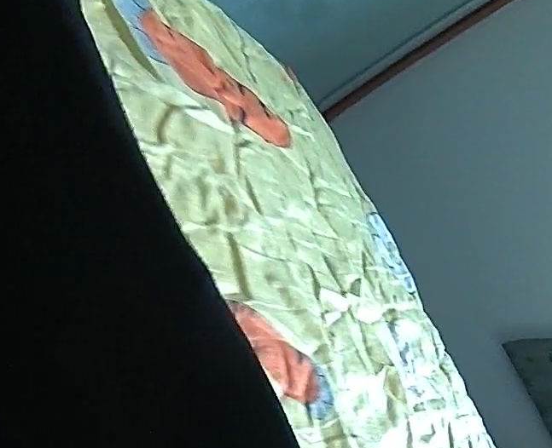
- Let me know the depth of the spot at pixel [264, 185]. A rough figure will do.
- 43 cm.
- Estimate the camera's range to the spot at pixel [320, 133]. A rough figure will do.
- Around 66 cm.
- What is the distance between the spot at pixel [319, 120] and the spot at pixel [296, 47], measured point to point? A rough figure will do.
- Just about 66 cm.
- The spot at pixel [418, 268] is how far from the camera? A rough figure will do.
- Roughly 147 cm from the viewpoint.
